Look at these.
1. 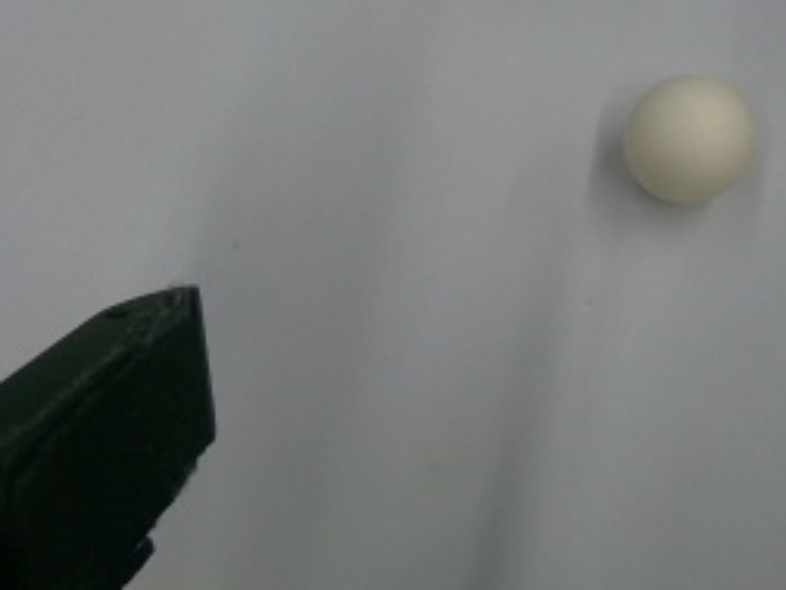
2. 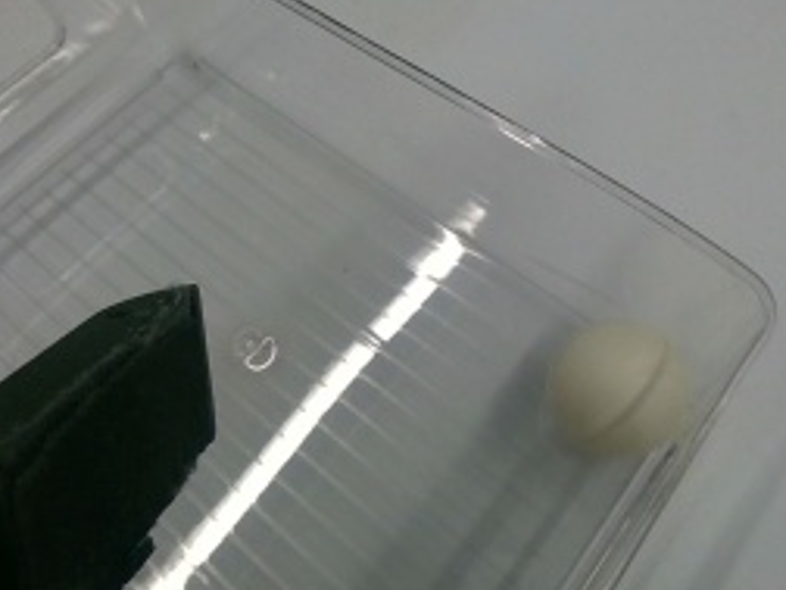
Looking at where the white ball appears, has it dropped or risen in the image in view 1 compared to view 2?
risen

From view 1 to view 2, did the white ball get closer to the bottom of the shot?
yes

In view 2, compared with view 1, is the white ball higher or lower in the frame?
lower

